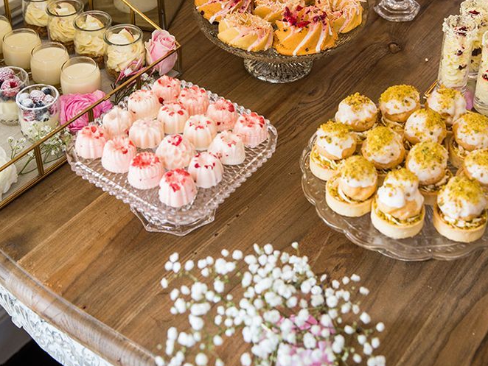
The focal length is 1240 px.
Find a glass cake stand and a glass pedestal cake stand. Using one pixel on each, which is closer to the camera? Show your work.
Glass cake stand: at (150, 197), depth: about 149.2 cm
Glass pedestal cake stand: at (271, 57), depth: about 164.2 cm
Depths: 149.2 < 164.2
Closer to the camera: glass cake stand
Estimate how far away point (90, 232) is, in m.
1.495
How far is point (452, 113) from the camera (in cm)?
156.7
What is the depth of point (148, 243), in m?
1.486
